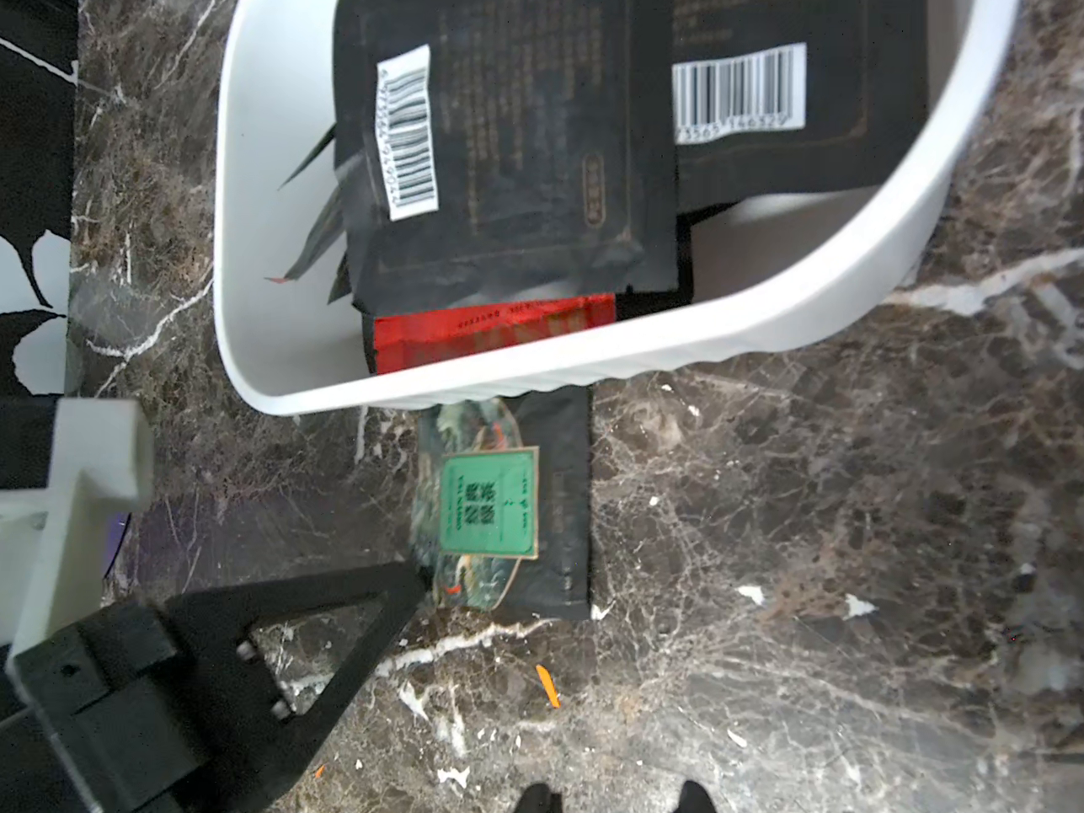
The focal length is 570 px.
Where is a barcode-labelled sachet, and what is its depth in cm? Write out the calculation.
Pixel: (734, 94)
Opposite edges: (673, 104), (805, 85)
Span in pixels = √((805 - 673)² + (104 - 85)²) = 133 px
True span ≈ 2.7 cm
Depth = focal length × true span / span in pixels = 570 × 2.7 / 133 = 11.6 cm
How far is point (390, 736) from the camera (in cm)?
24.4
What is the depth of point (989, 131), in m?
0.138
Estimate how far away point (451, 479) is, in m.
0.226
